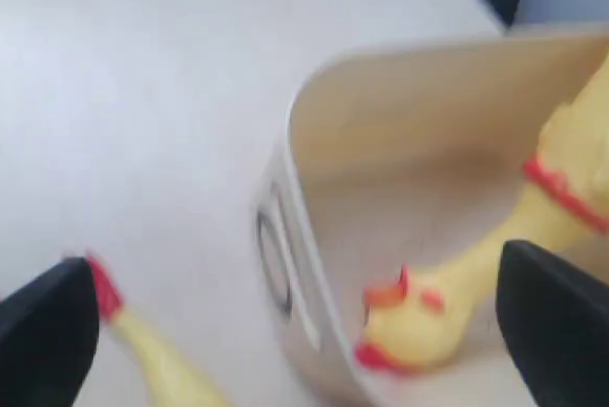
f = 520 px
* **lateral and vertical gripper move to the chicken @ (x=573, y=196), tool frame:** Right: 0.149 metres, then down: 0.046 metres
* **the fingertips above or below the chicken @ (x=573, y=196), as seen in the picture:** Below
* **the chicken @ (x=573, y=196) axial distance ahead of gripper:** 0.147 metres
